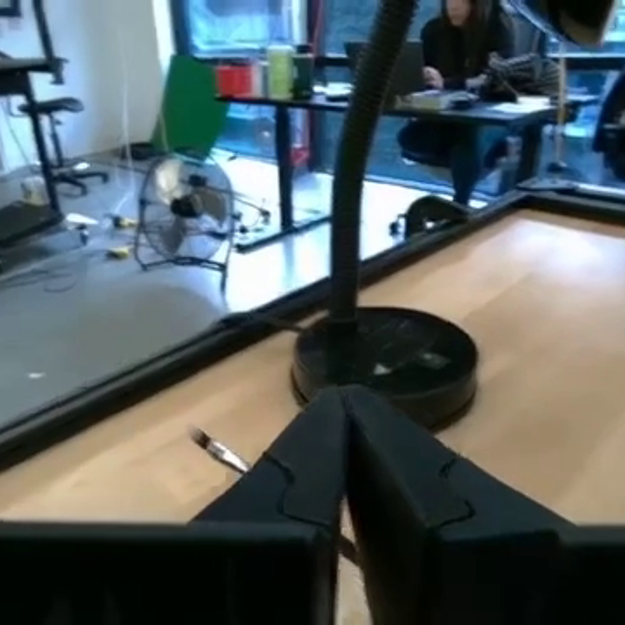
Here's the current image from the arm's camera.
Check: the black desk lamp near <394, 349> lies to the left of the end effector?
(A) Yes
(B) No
B
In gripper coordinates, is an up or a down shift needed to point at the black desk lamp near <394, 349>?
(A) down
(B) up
A
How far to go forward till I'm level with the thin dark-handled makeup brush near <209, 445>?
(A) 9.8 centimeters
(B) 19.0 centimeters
B
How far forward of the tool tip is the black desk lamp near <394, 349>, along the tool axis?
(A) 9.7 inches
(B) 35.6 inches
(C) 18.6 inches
A
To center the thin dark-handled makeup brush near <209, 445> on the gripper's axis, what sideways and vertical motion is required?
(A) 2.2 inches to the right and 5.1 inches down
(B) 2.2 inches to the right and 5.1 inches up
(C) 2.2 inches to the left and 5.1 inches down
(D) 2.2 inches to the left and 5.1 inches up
C
